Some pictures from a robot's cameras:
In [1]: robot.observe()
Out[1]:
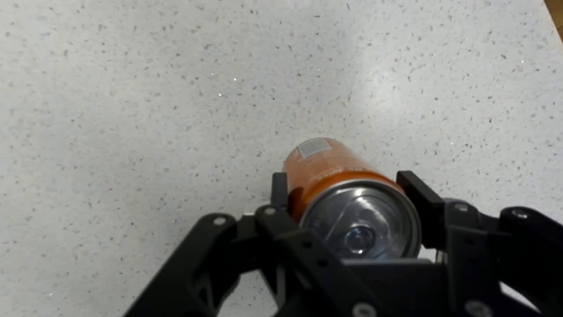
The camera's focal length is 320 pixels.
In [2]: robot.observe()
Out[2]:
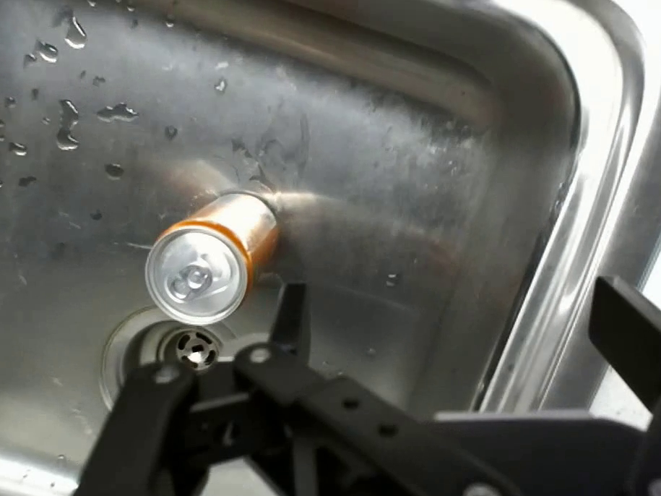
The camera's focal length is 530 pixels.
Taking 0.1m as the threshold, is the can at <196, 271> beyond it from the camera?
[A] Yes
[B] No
A
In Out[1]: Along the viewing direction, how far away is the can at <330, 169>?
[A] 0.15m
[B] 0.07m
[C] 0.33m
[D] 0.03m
A
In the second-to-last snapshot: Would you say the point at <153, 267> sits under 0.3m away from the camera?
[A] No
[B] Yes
B
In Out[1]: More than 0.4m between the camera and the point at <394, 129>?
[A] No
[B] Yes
A
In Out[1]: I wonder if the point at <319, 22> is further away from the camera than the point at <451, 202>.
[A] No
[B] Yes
B
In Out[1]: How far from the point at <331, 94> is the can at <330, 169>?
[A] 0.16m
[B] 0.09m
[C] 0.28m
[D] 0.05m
B
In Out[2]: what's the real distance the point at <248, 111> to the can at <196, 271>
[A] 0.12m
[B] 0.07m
A
